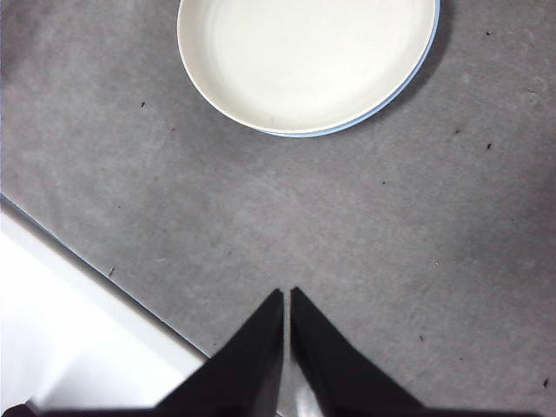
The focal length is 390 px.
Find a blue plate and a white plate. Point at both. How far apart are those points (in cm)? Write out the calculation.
Blue plate: pixel (347, 65), depth ≈ 31.9 cm
White plate: pixel (309, 61), depth ≈ 33.0 cm
Difference across the image ≈ 3.1 cm
Depth difference = 33.0 - 31.9 = 1.1 cm
Distance = √(difference across the image² + depth difference²) = √(3.1² + 1.1²) = 3.3 cm
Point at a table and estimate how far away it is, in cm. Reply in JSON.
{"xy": [417, 243], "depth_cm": 29.2}
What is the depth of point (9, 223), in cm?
39.2
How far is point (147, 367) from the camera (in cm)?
33.5
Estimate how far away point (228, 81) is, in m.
0.344
